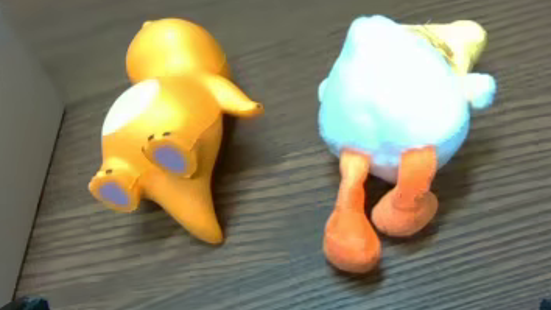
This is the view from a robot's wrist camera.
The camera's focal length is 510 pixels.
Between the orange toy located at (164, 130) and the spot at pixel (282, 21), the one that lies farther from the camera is the spot at pixel (282, 21).
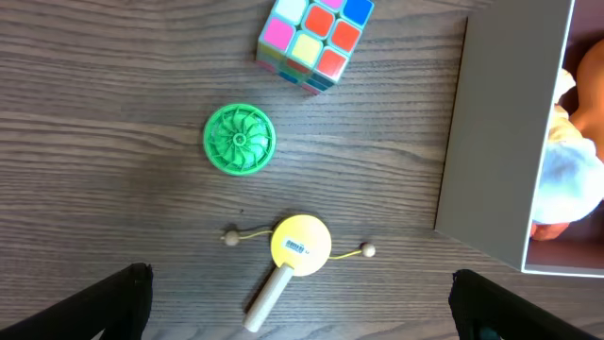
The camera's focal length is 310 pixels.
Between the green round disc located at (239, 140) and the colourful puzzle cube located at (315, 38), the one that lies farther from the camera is the green round disc.
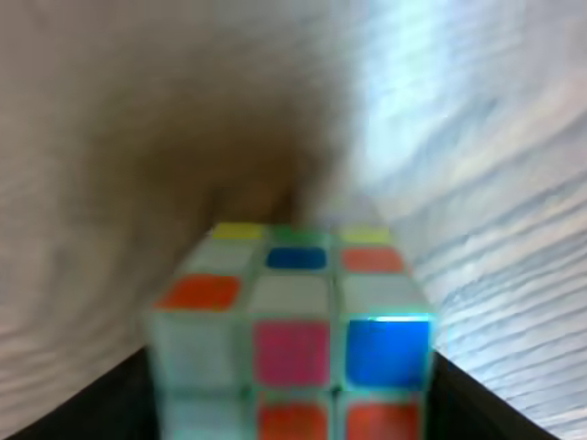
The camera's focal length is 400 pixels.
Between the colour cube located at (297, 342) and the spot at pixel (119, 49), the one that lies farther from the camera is the spot at pixel (119, 49).
